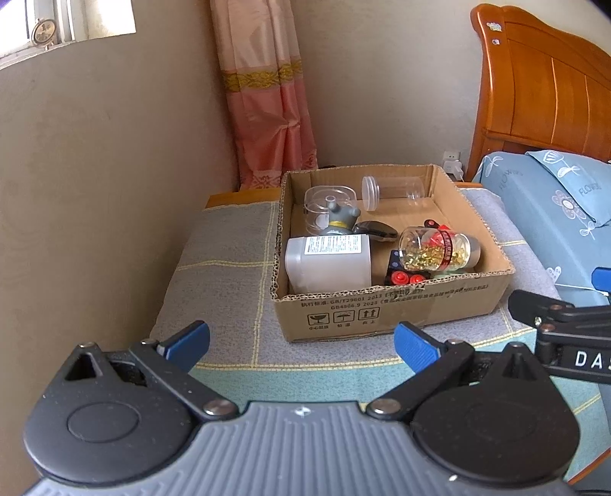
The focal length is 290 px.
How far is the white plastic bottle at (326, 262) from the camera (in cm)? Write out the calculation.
Physical size ≈ 8.2 cm
Endpoints: (285, 267), (371, 258)
Apparent size = √((371 - 285)² + (267 - 258)²) = 86 px
Depth = focal length × physical size / apparent size = 290 × 8.2 / 86 = 27.7 cm
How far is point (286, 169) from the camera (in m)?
0.83
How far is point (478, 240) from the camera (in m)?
0.31
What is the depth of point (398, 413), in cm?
5.7
